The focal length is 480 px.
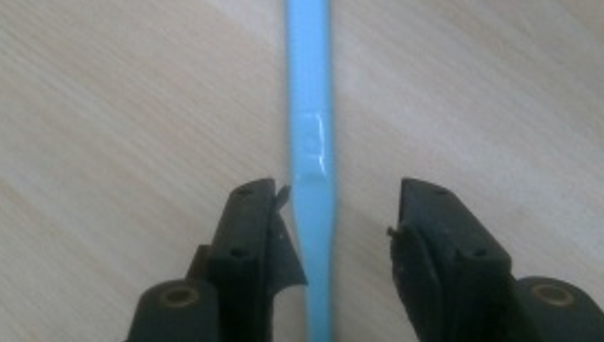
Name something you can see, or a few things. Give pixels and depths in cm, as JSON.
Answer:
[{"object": "light blue toothbrush", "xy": [309, 153], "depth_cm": 13.8}]

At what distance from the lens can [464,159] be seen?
13.8 centimetres

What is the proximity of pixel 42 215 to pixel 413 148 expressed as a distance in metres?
0.114

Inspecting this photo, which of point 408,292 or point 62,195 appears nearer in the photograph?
point 408,292

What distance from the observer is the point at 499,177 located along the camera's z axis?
13.6 centimetres

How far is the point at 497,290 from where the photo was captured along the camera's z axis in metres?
0.072

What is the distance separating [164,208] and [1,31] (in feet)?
0.266

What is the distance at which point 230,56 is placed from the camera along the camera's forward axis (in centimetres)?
14.7

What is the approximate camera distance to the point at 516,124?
0.138 meters

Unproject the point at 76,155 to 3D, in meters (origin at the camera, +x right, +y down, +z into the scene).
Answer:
(-0.070, -0.005, 0.147)

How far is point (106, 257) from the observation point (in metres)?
0.142

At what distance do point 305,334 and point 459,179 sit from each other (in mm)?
62

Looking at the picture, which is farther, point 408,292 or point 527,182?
point 527,182

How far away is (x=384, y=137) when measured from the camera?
0.140 m

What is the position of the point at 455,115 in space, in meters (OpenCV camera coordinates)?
(0.044, -0.016, 0.139)

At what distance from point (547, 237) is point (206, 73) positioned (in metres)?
0.110

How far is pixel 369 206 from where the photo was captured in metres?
0.138
